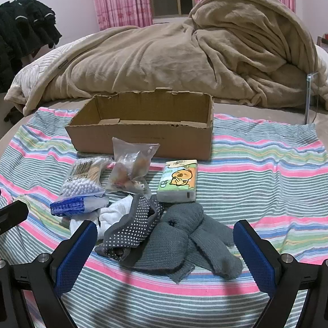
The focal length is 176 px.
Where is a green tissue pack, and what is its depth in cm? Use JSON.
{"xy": [179, 181], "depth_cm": 21.0}
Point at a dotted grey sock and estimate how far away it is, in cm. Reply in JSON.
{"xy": [130, 229], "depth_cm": 15.3}
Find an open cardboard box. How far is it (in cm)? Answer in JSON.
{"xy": [145, 130], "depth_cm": 24.8}
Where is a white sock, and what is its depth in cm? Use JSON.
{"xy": [116, 212], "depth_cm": 20.7}
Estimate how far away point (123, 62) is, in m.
0.469
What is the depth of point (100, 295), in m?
0.147
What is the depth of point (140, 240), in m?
0.161
